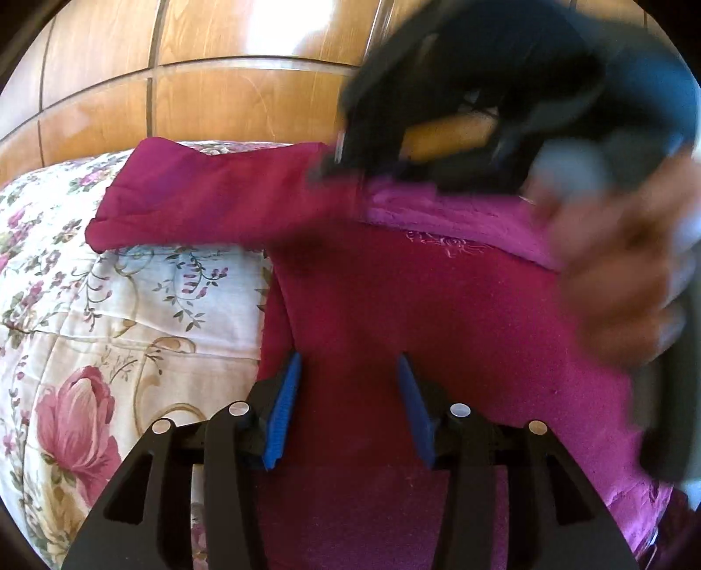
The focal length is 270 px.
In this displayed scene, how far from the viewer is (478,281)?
17.2cm

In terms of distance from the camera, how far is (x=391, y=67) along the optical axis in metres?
0.065

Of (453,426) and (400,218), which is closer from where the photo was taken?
(453,426)

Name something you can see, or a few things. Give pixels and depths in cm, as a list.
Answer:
- garment [416,328]: 13.8 cm

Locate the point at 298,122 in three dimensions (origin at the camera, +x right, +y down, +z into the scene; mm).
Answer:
(-89, -288, 383)

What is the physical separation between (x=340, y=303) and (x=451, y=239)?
11.7 centimetres

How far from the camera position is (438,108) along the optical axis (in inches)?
3.11

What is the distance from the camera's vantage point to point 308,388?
107mm

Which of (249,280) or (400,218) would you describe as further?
(400,218)

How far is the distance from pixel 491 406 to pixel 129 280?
214 millimetres

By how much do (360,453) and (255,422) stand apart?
43 mm

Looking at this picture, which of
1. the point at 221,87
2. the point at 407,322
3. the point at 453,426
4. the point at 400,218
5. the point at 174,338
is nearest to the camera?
the point at 453,426

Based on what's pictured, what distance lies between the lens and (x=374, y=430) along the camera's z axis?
0.319ft

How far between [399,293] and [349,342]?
46 millimetres

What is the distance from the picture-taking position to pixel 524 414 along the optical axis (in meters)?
0.108

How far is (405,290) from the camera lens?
0.156 metres

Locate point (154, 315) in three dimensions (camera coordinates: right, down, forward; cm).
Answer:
(-10.3, 1.1, 11.5)

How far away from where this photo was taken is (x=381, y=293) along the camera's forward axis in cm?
15.1
